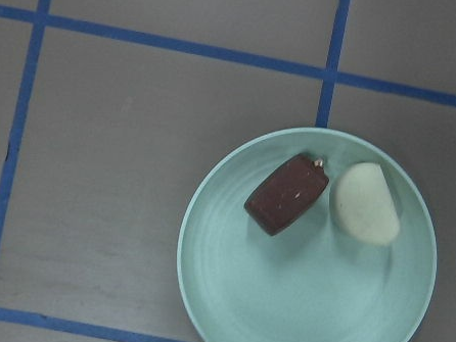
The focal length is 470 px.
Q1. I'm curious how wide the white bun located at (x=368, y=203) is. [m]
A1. 0.043 metres

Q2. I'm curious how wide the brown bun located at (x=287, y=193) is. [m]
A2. 0.037 metres

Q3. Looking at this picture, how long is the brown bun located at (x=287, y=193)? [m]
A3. 0.068 metres

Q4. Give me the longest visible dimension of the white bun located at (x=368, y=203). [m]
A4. 0.062 metres

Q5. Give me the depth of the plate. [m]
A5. 0.385 metres

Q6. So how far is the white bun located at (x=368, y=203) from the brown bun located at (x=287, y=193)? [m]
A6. 0.061 metres

